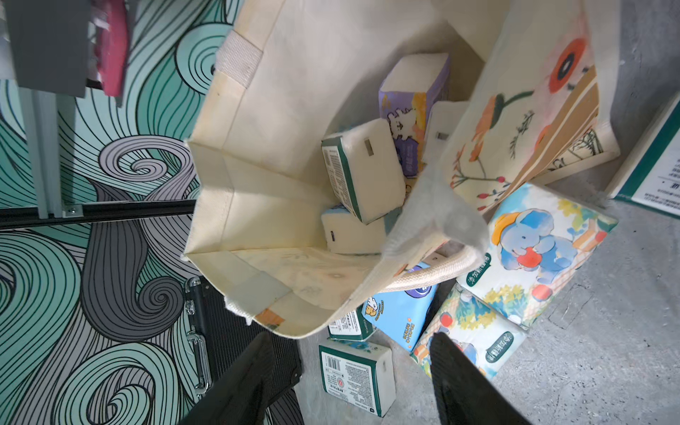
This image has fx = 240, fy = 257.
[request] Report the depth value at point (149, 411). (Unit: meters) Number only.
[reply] 0.501
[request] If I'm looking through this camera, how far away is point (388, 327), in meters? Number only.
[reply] 0.371
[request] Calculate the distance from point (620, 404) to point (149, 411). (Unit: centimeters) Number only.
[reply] 77.9
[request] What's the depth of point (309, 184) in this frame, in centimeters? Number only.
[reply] 35.4
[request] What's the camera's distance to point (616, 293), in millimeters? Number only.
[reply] 259
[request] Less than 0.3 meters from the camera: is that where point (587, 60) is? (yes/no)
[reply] Yes.
